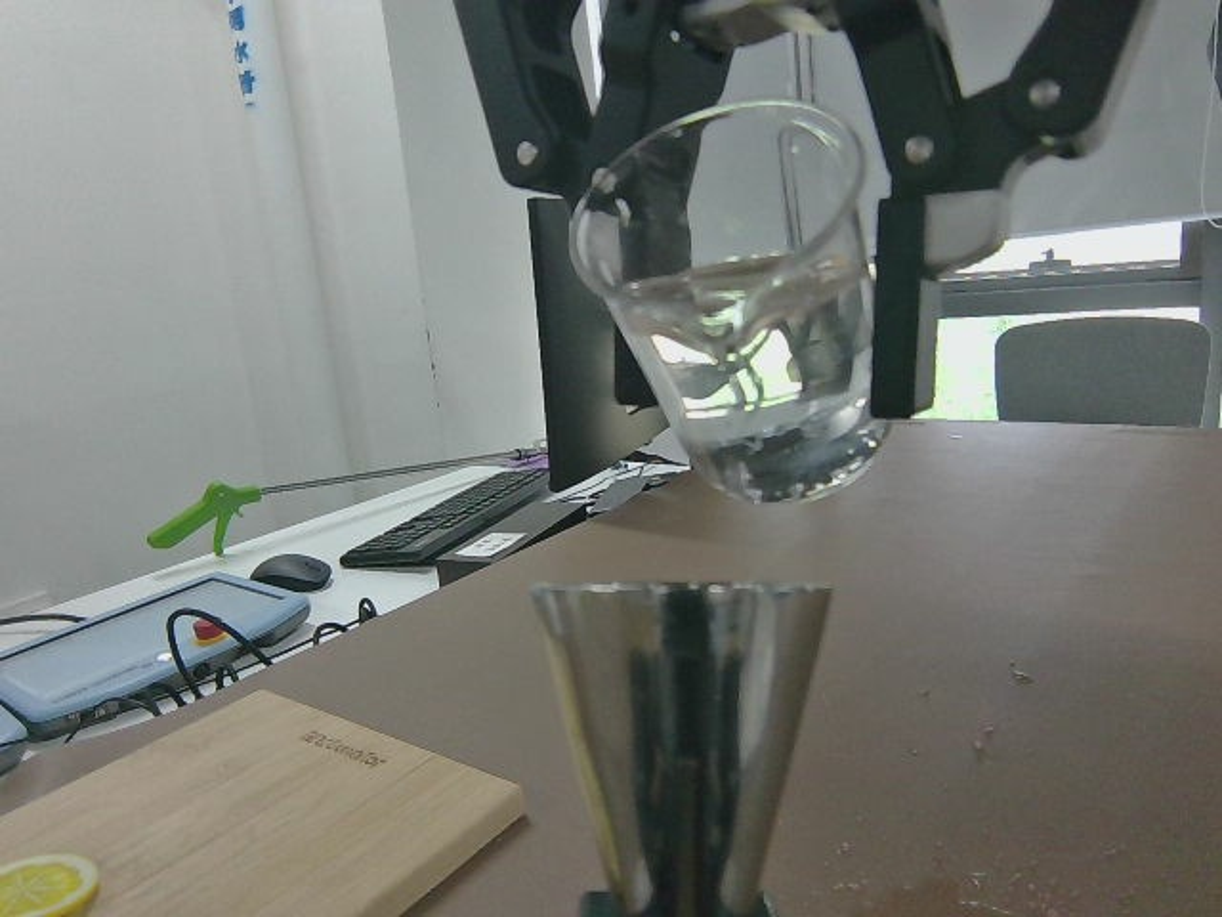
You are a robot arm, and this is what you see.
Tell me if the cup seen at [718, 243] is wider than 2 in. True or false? True
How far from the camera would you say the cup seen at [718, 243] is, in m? 0.22 m
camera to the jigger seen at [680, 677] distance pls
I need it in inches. 5 in
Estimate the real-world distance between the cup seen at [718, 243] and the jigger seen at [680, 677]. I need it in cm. 13 cm
